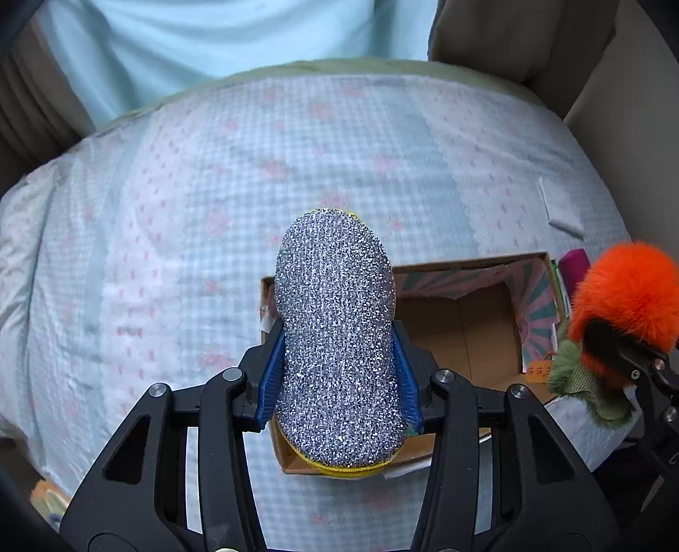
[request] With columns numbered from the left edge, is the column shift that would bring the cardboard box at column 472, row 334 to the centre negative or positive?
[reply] Negative
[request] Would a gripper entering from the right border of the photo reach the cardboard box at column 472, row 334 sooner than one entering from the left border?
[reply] Yes
